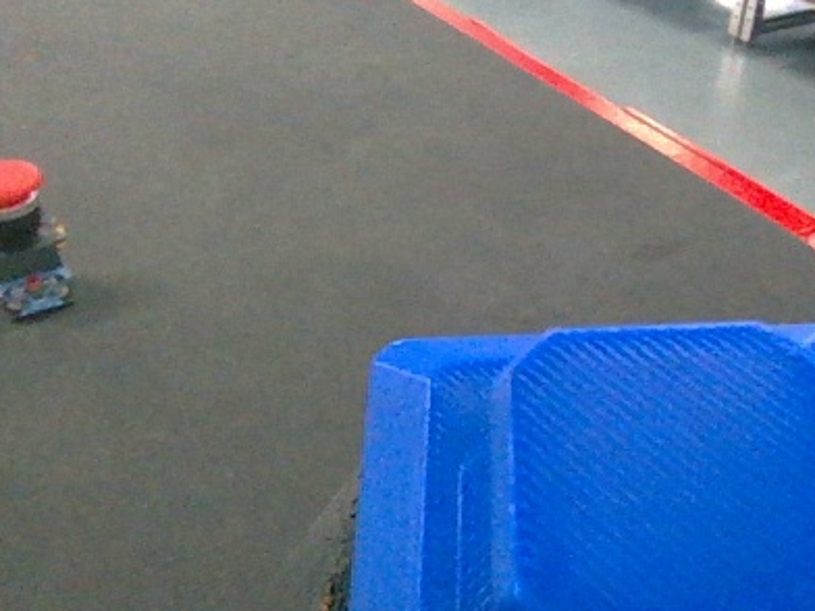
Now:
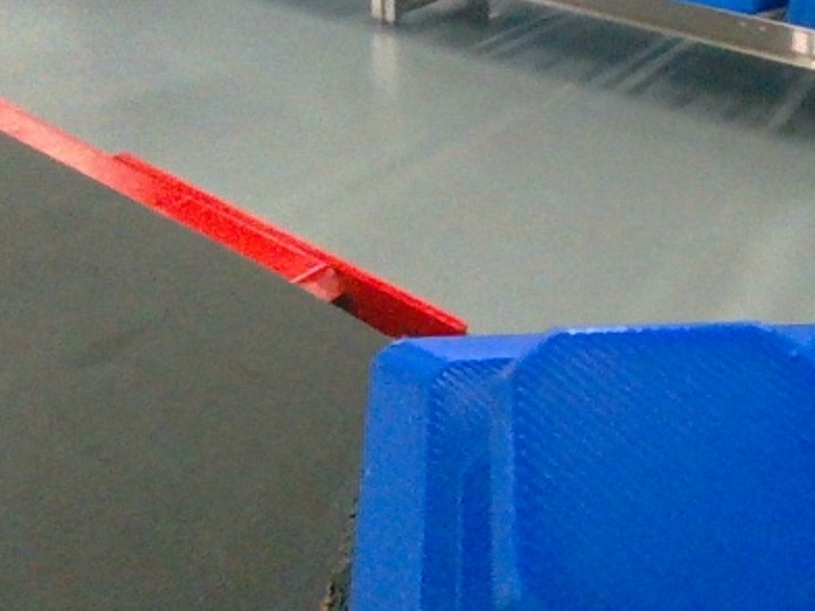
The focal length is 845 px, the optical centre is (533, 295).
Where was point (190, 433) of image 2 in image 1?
hidden
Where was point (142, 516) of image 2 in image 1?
hidden
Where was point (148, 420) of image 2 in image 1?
[700, 311]
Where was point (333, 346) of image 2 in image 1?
out of view
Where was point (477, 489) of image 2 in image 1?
on the gripper
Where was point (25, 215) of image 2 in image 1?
[567, 141]
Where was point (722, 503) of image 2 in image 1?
on the gripper
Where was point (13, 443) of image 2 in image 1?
[602, 303]
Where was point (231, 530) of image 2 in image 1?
hidden
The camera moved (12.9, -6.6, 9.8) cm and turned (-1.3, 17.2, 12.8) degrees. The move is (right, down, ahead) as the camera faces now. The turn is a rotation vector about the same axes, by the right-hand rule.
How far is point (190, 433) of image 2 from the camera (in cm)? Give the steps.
Match in image 1: hidden, so can't triangulate
Depth ≈ 39.2 cm
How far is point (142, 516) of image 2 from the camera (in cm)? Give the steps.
Match in image 1: hidden, so can't triangulate
Depth ≈ 35.2 cm
